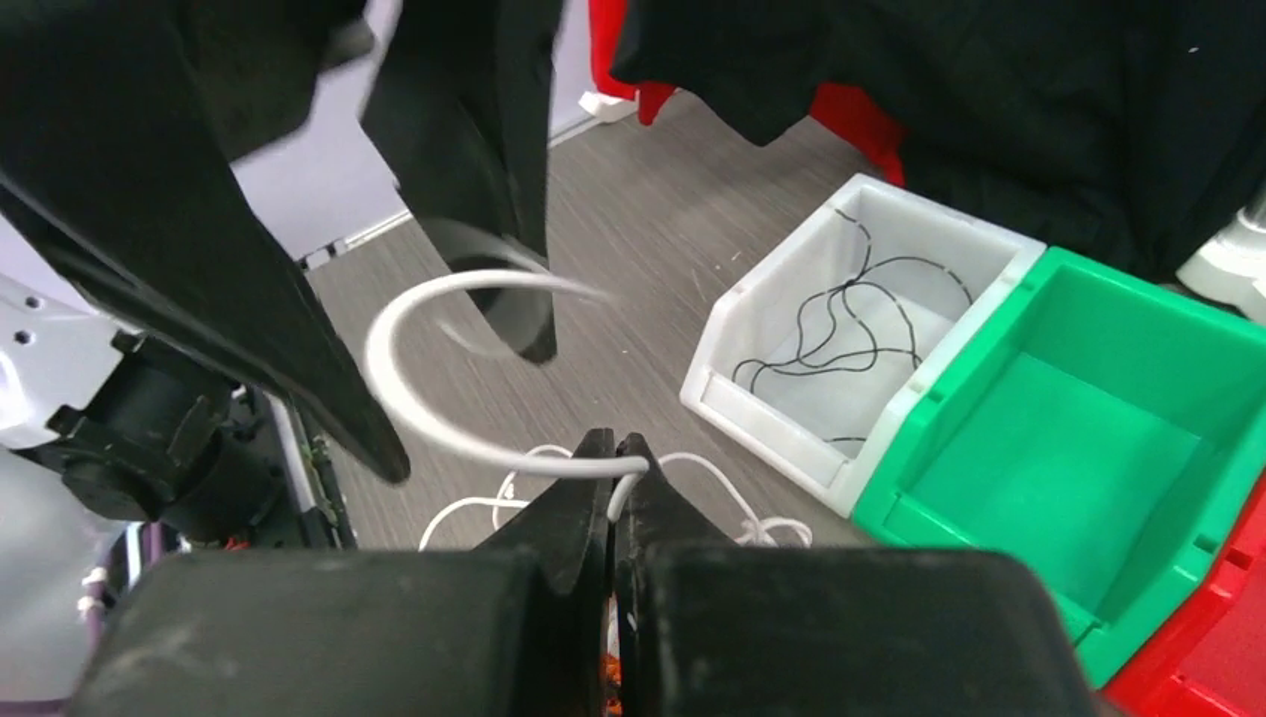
**Question:** Suppose the right side of the image were blacked out. Would the green bin at [1074, 459] be hidden?
**Answer:** yes

**Question:** Would cropping away the left half of the photo leave the white bin at [845, 407] in it?
**Answer:** yes

